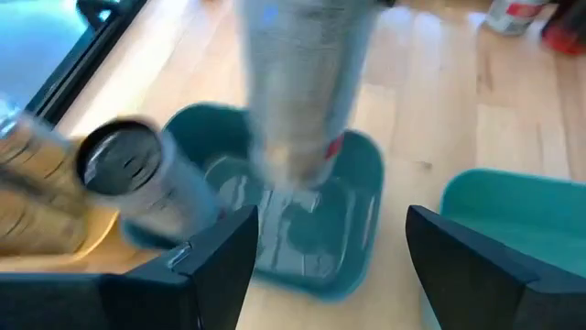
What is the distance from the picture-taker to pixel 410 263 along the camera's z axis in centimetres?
28.6

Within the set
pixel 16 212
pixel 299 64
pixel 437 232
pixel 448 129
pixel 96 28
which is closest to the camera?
pixel 437 232

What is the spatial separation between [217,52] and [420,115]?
0.296 meters

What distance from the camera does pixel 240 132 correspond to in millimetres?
312

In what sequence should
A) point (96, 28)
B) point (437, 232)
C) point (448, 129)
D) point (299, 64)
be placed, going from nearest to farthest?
1. point (437, 232)
2. point (299, 64)
3. point (448, 129)
4. point (96, 28)

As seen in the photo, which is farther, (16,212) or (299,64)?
(16,212)

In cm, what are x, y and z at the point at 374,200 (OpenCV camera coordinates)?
(6.6, 2.7, 24.7)

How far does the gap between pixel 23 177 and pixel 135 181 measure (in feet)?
0.552

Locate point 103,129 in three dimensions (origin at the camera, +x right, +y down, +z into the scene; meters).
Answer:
(-0.119, -0.024, 0.181)

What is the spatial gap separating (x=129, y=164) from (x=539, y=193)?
12.38 inches

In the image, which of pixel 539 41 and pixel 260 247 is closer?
pixel 260 247

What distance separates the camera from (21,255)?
10.37 inches

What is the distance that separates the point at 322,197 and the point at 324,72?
22.0cm

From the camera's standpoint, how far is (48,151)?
259mm

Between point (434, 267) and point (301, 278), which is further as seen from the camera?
point (301, 278)

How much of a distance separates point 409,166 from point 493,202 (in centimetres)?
8.8

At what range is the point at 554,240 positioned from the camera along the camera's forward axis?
0.284 m

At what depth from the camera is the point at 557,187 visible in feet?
0.782

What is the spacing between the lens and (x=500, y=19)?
398 mm

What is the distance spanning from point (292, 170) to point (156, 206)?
0.093m

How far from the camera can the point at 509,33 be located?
0.408 m

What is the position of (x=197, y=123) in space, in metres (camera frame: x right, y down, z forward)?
(-0.100, -0.046, 0.301)

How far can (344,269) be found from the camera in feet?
0.902
